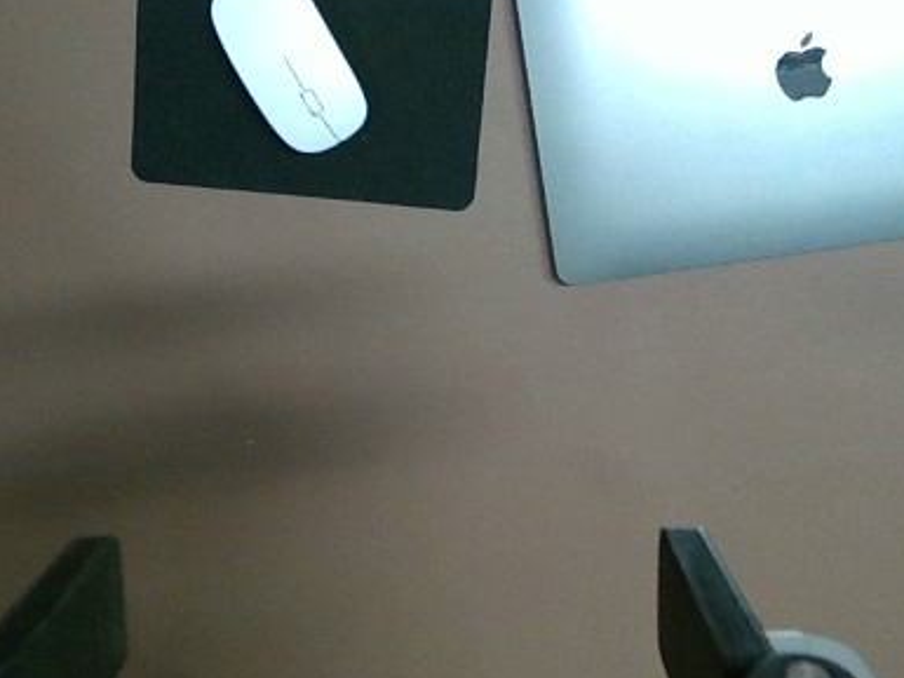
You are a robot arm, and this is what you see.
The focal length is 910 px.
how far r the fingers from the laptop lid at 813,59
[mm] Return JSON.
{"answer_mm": 430}
